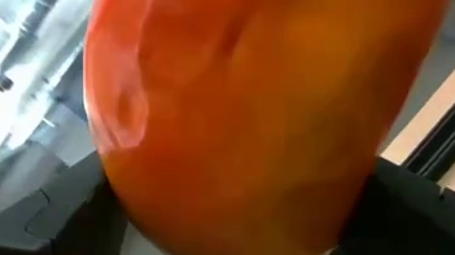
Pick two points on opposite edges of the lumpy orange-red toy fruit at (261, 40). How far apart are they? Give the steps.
Physical size ≈ 5.2 cm
Edges: (96, 2), (414, 76)
Size in pixels = √((414 - 96)² + (76 - 2)²) = 326 px
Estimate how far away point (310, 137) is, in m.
0.064
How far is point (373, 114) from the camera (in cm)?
6.5
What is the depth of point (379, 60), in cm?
6.0
